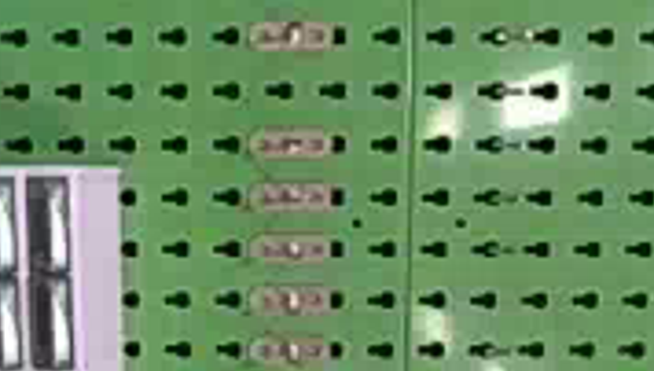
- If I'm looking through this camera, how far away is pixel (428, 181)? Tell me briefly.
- It's about 77.3 centimeters away.
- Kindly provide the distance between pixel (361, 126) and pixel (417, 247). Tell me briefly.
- The distance is about 12.8 centimeters.
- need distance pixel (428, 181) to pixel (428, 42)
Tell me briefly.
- That's roughly 12.9 centimeters.
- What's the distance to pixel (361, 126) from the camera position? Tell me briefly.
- I'd say 76.9 centimeters.
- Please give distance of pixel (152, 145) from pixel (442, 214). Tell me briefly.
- Estimated: 28.6 centimeters.
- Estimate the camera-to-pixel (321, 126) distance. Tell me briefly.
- The camera is 76.7 centimeters from pixel (321, 126).
